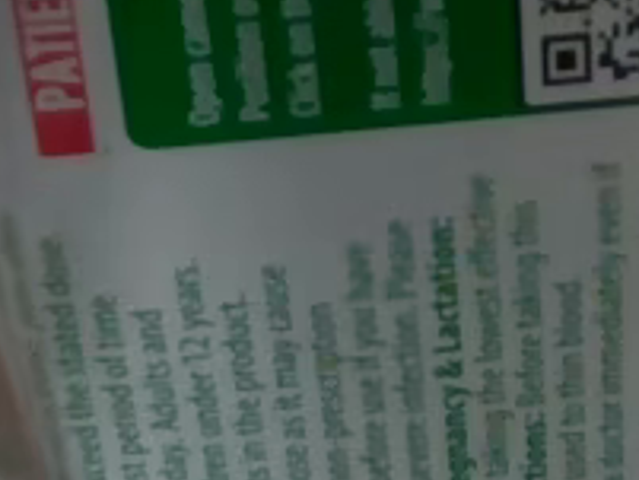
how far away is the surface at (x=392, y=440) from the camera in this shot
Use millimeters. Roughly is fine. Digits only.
63
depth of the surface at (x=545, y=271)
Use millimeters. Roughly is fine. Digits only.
59
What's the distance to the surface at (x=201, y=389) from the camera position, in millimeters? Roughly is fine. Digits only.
63
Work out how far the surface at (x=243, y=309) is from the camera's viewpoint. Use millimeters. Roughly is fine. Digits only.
61
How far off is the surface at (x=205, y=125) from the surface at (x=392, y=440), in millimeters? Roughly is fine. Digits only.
22
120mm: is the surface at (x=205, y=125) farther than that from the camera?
No.
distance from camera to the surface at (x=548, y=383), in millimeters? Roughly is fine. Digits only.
62
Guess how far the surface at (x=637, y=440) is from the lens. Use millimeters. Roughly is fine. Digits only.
63
